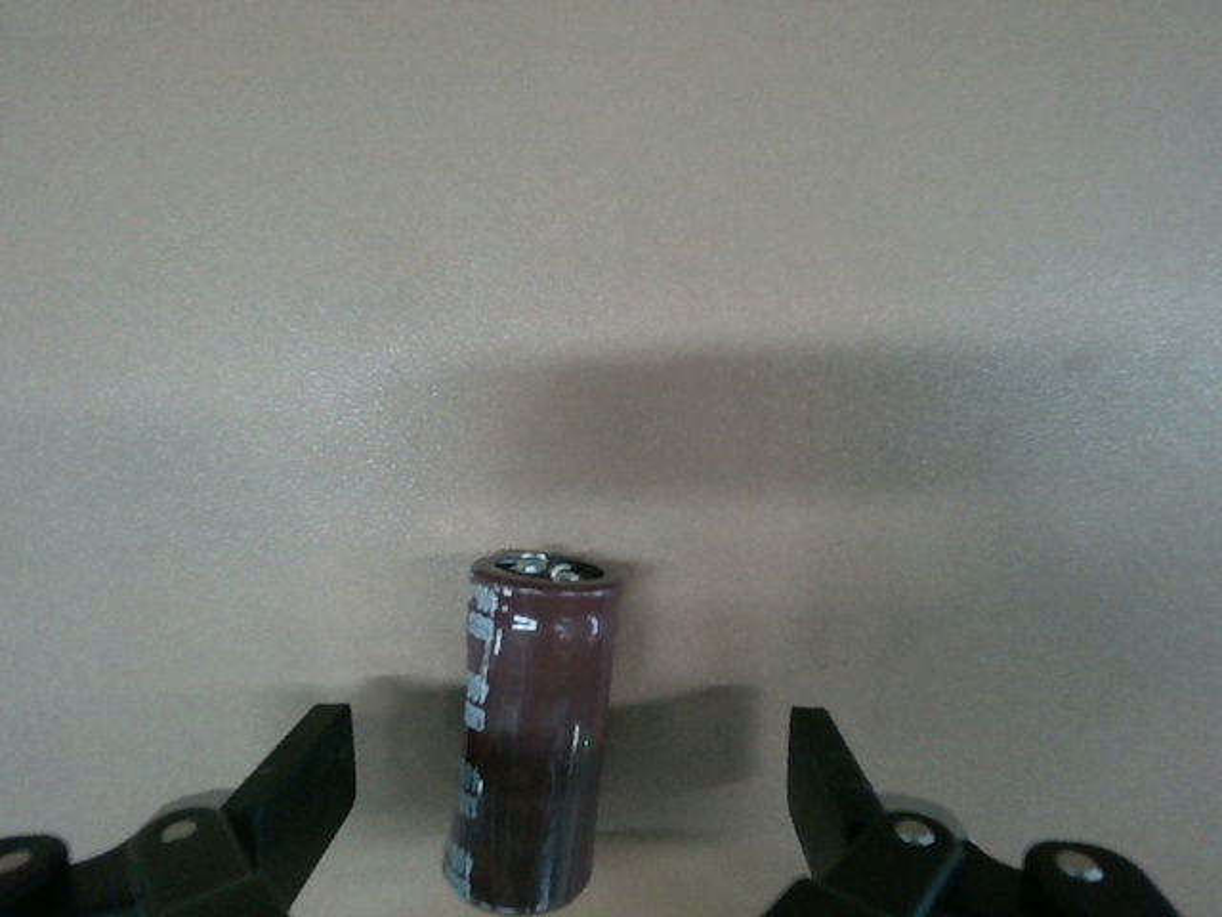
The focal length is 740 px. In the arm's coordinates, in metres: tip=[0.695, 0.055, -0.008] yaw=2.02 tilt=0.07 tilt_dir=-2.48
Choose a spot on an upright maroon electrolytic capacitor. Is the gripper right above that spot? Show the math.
Upright maroon electrolytic capacitor: pixel (529, 753)
Spot straight below the gripper: (570, 746)
Error right in the image ≈ -0.005 m
Error up in the image ≈ 0.011 m
Image right, in the arm's axes = (cos(yaw), sin(yaw)) = (cos(2.02), sin(2.02)) = (-0.434, 0.901)
Image up, in the arm's axes = (-sin(yaw), cos(yaw)) = (-0.901, -0.434)
Move = error right · image right + error up · image up = -0.005 · (-0.434, 0.901) + 0.011 · (-0.901, -0.434) = (-0.008, -0.009) m
Goal = tip + move = (0.695, 0.055) + (-0.008, -0.009) = (0.687, 0.046) m
Distance to move = √((-0.008)² + (-0.009)²) = 0.012 m
Lined up (within 0.02 m)? 0.012 < 0.02, so yes
